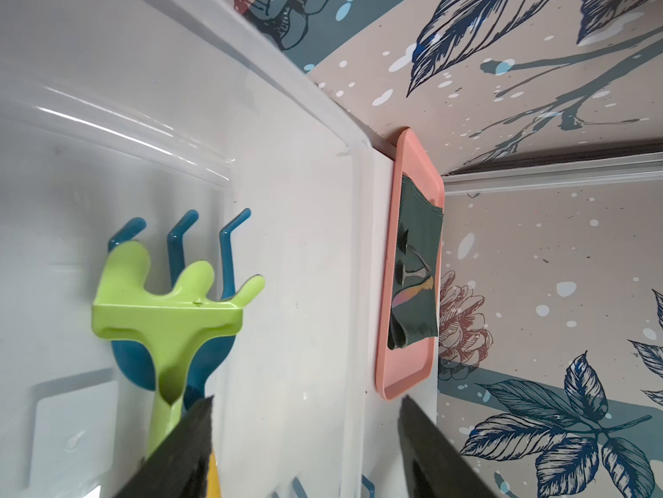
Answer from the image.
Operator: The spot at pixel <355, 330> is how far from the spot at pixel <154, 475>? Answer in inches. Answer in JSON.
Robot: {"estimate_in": 11.9}
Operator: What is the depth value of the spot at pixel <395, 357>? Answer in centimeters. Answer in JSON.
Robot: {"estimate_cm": 46.2}
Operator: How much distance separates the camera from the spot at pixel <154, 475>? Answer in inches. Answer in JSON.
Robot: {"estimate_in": 2.4}
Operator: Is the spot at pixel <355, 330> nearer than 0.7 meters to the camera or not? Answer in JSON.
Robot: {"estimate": true}
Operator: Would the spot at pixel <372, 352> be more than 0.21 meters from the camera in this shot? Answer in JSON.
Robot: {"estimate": true}
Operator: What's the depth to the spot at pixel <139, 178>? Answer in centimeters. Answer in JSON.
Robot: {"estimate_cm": 14.1}
